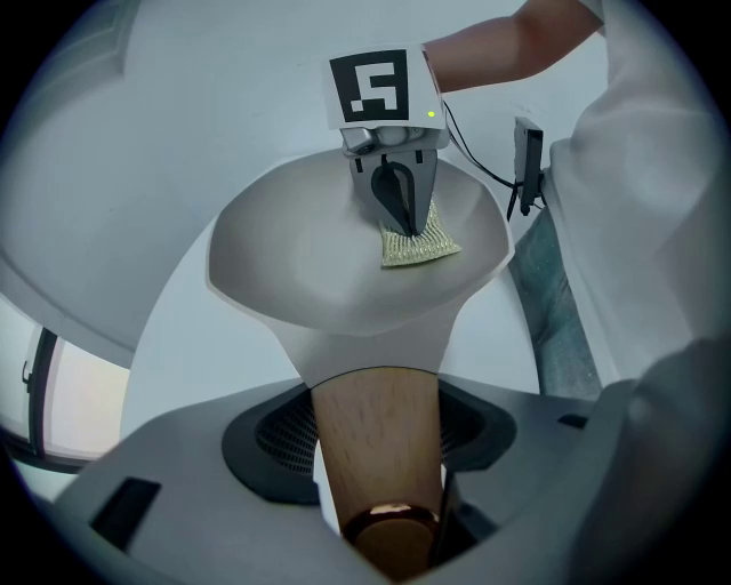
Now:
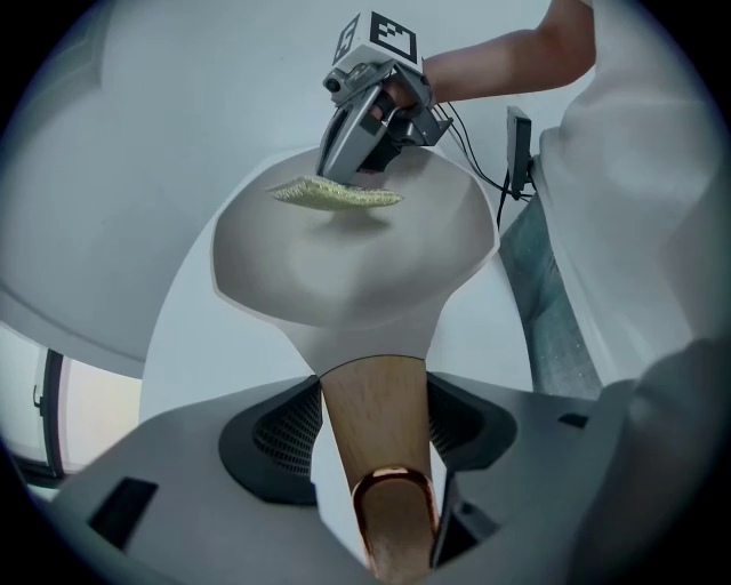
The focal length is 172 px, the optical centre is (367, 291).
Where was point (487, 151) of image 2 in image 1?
[495, 167]
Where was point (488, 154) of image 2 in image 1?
[496, 170]
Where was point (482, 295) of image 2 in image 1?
[490, 307]
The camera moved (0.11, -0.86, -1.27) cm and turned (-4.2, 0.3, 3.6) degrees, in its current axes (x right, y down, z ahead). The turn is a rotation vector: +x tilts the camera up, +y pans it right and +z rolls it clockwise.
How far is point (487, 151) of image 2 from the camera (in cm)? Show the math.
In image 1: (495, 167)
Lens distortion: too large to triangulate
Depth by eye ≈ 41.4 cm
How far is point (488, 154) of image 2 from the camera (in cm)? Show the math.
In image 1: (496, 170)
Lens distortion: too large to triangulate
Depth by eye ≈ 42.3 cm
